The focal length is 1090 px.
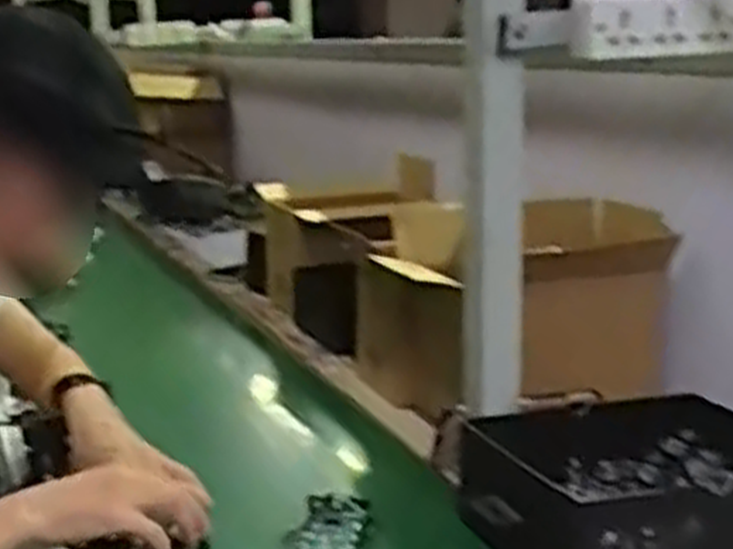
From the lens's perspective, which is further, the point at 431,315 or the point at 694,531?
the point at 431,315

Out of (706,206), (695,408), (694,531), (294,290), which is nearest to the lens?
(694,531)

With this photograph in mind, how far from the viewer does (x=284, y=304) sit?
61.94 inches

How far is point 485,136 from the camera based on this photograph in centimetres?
91.6

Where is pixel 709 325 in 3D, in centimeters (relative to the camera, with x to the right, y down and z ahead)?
(34.6, 5.1, 113.7)

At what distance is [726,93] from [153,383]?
46.13 inches

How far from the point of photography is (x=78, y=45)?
919 mm

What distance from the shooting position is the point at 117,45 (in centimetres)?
229.0

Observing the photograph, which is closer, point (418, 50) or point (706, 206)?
point (706, 206)

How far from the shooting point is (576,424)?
38.56 inches

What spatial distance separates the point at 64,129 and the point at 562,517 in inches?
18.37

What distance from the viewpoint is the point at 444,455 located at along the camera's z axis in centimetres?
100.4

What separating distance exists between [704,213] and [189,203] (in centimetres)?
51.4

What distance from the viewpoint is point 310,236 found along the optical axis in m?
1.504

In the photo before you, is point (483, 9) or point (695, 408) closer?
point (483, 9)

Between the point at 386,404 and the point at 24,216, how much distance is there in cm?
49.6

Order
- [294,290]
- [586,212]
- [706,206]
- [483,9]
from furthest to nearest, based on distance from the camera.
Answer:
1. [294,290]
2. [586,212]
3. [706,206]
4. [483,9]

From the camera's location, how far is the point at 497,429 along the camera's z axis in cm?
95.2

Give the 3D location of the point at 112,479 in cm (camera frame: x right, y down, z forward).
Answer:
(-18.8, 15.2, 79.8)

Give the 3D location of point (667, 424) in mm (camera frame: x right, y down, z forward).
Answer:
(265, 133, 993)

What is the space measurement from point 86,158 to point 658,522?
1.691ft

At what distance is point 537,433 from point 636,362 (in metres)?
0.185

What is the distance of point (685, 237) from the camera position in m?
1.100
